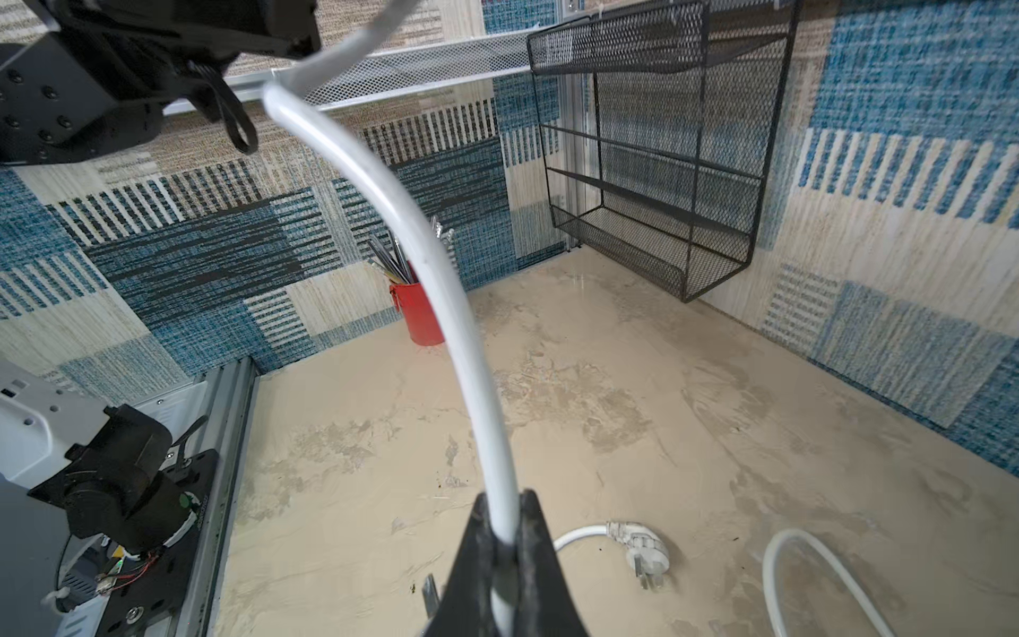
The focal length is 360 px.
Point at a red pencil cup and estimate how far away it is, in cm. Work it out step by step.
Position in the image: (412, 303)
Edge pixels: (404, 285), (429, 345)
Size in the image = √((429 − 404)² + (345 − 285)²) = 65 px
Actual size ≈ 10.8 cm
Distance from the camera = focal length × actual size ÷ size in the image = 360 × 10.8 ÷ 65 = 59.8 cm
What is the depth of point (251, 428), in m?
0.538
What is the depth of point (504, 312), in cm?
66.3
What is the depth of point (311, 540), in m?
0.387
